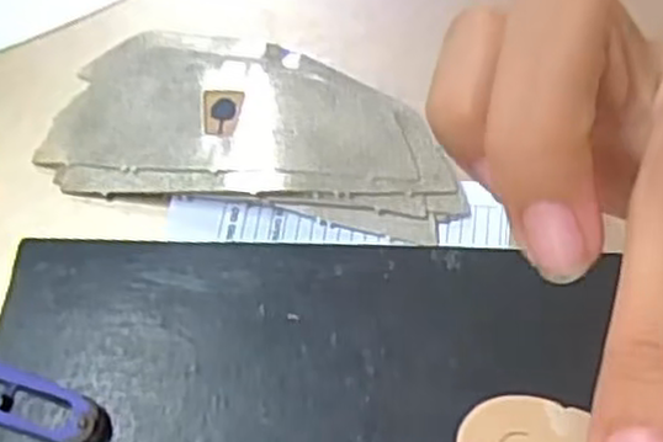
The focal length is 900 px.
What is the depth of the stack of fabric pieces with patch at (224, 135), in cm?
40.8
